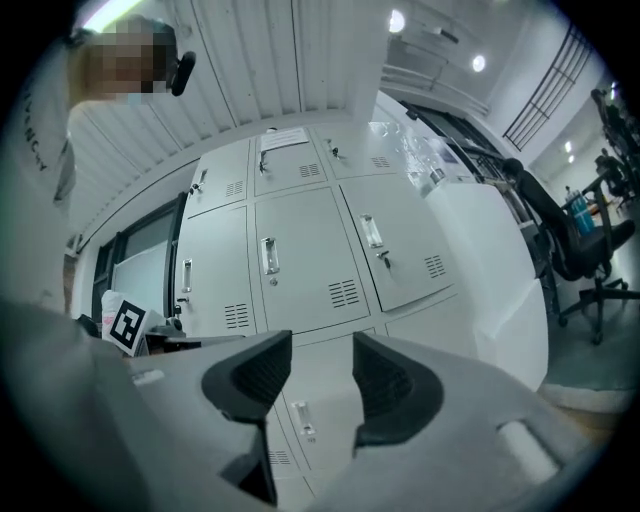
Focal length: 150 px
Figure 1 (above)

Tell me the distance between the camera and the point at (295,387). 0.303 metres.
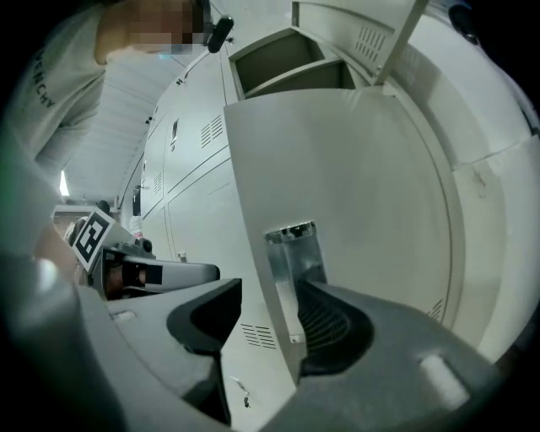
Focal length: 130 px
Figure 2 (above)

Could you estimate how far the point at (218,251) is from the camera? 0.227 metres.
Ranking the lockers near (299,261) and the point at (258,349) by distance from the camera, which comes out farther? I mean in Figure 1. The lockers near (299,261).
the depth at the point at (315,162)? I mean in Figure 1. 0.536 metres.
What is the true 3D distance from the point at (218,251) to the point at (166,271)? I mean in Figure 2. 0.123 metres.
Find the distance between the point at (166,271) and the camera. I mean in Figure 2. 0.104 metres.
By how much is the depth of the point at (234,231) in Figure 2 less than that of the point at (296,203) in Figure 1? 0.260 metres.
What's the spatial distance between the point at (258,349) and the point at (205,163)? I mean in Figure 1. 0.897 metres.
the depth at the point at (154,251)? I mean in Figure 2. 0.367 metres.
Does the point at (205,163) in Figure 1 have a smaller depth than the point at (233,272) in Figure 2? No.
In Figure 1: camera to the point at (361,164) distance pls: 0.532 metres.
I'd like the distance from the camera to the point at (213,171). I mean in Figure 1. 0.547 metres.
